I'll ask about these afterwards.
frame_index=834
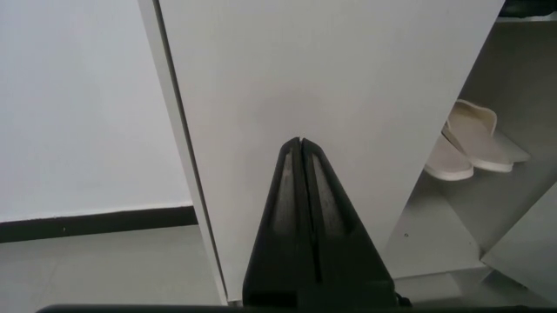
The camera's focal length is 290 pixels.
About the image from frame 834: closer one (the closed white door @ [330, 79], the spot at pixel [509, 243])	The closed white door @ [330, 79]
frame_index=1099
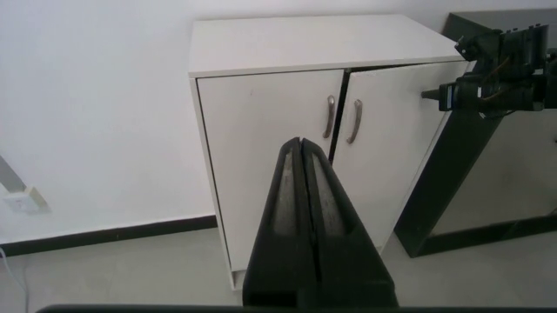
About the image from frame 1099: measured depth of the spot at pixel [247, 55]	47.2 cm
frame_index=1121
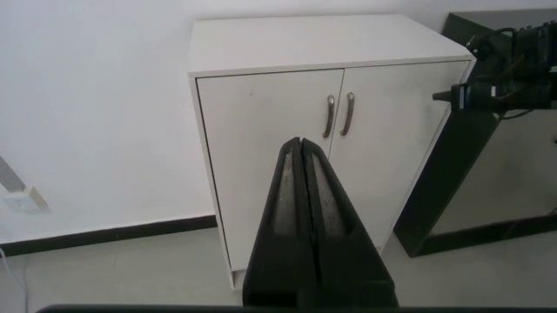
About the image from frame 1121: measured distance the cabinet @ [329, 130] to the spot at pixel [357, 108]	6.6 cm
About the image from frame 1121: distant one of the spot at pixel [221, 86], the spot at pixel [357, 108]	The spot at pixel [357, 108]
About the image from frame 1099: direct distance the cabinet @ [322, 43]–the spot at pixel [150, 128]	52.4 cm
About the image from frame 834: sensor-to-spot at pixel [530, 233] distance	44.0 cm
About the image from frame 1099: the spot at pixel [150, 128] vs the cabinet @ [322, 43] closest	The cabinet @ [322, 43]
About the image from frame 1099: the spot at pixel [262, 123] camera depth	50.2 cm
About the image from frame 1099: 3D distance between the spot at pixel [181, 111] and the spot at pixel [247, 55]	37.1 cm
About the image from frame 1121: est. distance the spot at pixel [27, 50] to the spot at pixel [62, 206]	51.3 cm
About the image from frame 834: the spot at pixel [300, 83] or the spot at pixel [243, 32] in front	The spot at pixel [243, 32]
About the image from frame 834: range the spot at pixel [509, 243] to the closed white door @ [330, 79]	49.0 cm
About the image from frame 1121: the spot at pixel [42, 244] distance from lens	98.3 cm
